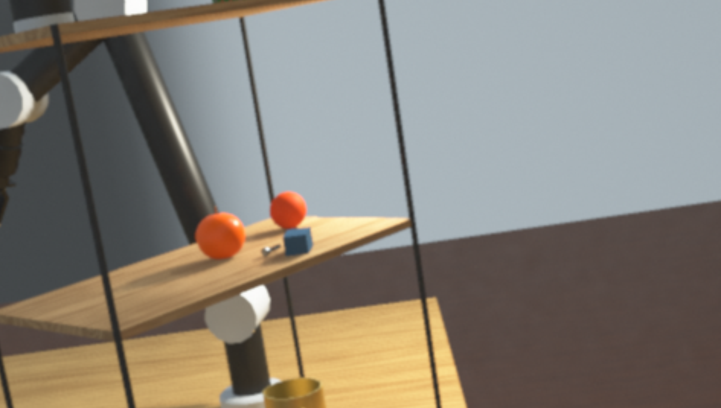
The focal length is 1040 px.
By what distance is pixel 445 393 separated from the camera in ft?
5.453

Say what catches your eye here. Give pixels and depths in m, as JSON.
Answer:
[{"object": "ball", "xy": [287, 210], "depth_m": 1.447}]

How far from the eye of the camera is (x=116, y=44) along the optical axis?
5.216 feet

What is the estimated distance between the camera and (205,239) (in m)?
1.309

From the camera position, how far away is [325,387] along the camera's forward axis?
1767 mm

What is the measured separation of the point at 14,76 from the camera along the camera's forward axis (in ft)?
5.163

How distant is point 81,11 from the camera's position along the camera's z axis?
5.160ft
